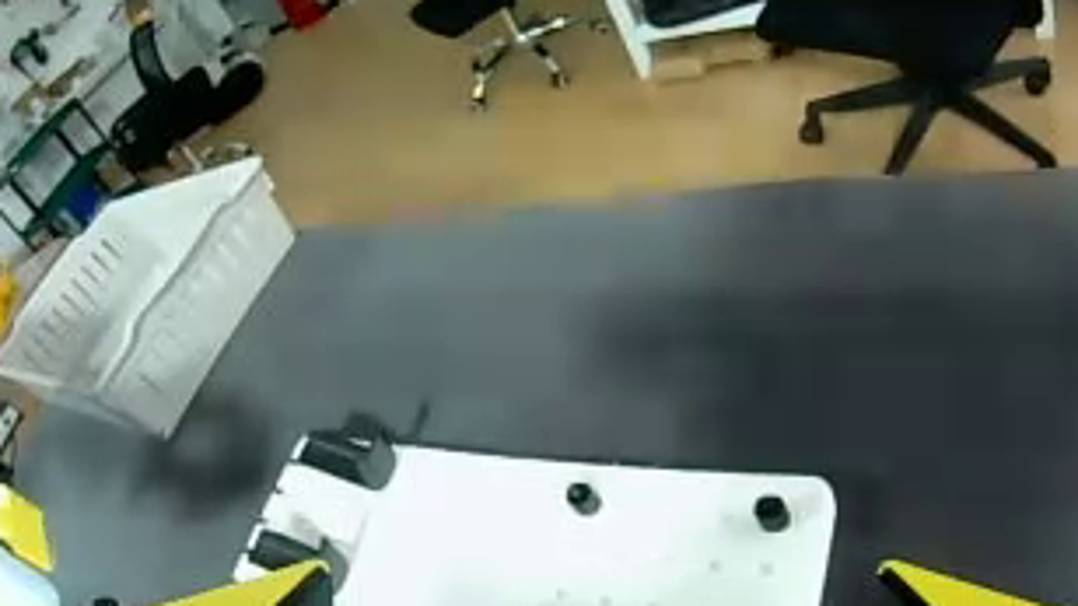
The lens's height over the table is 25.7 centimetres.
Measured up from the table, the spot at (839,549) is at 0.0 centimetres.
